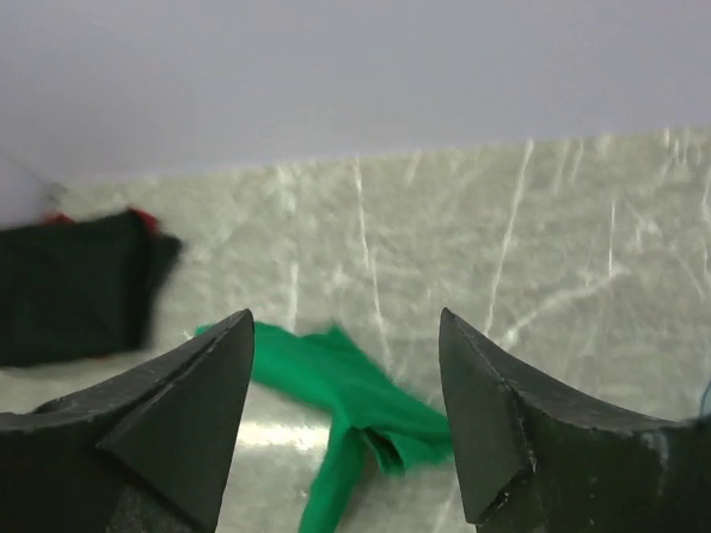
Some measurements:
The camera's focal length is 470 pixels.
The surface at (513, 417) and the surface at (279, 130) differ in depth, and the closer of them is the surface at (513, 417).
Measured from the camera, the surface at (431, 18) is 19.2 in away.
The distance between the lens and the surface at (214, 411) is 4.4 in.
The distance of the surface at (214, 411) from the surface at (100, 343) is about 22.2 in.
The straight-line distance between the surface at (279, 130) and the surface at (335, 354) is 12.9 in.
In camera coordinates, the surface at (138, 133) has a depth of 27.4 in.
